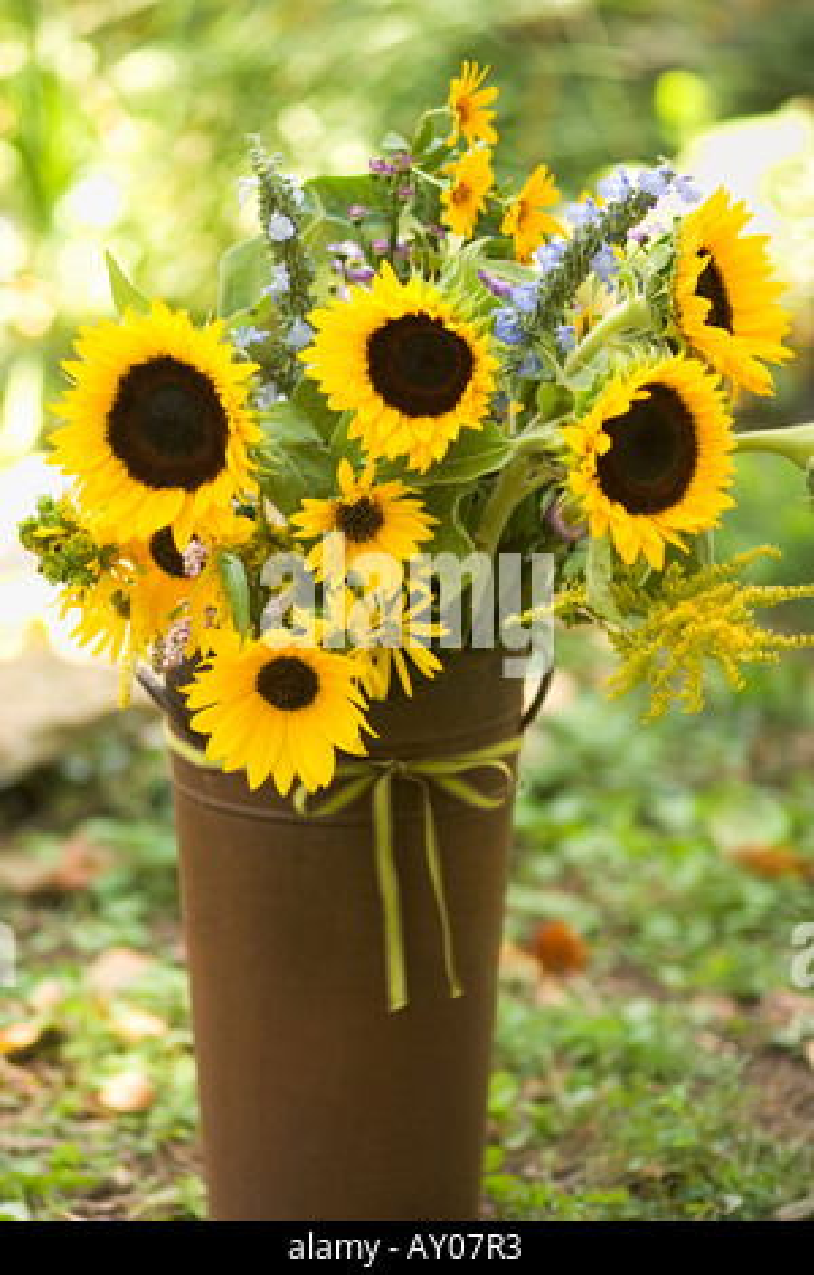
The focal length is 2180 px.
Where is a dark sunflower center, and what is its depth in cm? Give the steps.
Position in the image: (169, 424)
Opposite edges: (147, 362), (191, 489)
Span in the image = √((191 - 147)² + (489 - 362)²) = 134 px
Actual span ≈ 7.4 cm
Depth = focal length × actual span / span in the image = 2180 × 7.4 / 134 = 120.4 cm
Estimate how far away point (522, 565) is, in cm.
137.7
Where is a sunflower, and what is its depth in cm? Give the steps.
Position in the image: (156, 424)
Opposite edges: (153, 302), (177, 543)
Span in the image = √((177 - 153)² + (543 - 302)²) = 242 px
Actual span ≈ 13.3 cm
Depth = focal length × actual span / span in the image = 2180 × 13.3 / 242 = 119.8 cm
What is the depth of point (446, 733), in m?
1.376
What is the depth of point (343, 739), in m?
1.252
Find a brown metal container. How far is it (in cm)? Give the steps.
Position in the image: (324, 977)
Opposite edges: (307, 1216), (394, 695)
Span in the image = √((394 - 307)² + (1216 - 695)²) = 528 px
Actual span ≈ 34.5 cm
Depth = focal length × actual span / span in the image = 2180 × 34.5 / 528 = 142.4 cm
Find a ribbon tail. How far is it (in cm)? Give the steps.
Position in the image: (389, 893)
Opposite edges: (381, 777), (400, 1007)
Span in the image = √((400 - 381)² + (1007 - 777)²) = 231 px
Actual span ≈ 14.6 cm
Depth = focal length × actual span / span in the image = 2180 × 14.6 / 231 = 137.8 cm
